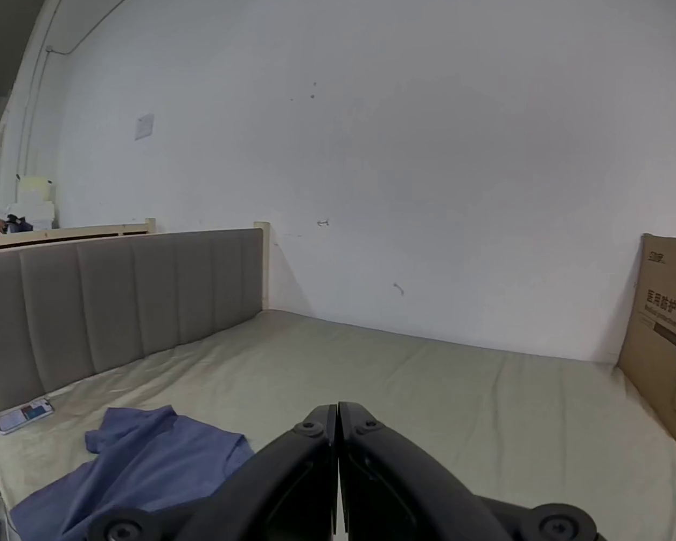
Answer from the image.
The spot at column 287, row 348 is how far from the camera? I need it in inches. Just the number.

37

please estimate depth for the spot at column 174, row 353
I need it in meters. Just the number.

0.83

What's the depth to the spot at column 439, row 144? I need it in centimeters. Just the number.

100

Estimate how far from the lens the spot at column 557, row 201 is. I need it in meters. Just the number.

0.86

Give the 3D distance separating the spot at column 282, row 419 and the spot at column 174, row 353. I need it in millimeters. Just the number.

456

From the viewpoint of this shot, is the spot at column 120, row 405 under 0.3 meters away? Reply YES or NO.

NO

